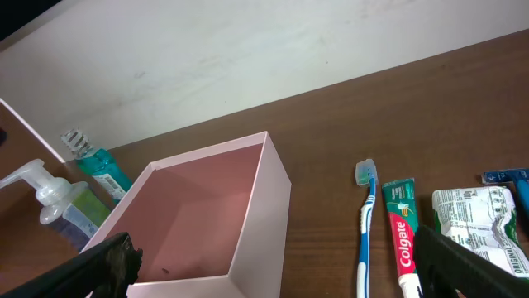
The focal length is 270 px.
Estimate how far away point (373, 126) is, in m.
0.418
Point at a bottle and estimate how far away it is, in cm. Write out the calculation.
Pixel: (94, 160)
Edge pixels: (85, 173), (107, 151)
Apparent size = sqrt((107 - 85)^2 + (173 - 151)^2) = 31 px
Physical size: about 5.0 cm
Distance from the camera = focal length * physical size / apparent size = 270 * 5.0 / 31 = 43.5 cm
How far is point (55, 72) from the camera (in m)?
0.735
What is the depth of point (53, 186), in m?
0.386
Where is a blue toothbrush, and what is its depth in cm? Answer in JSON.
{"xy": [366, 177], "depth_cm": 31.9}
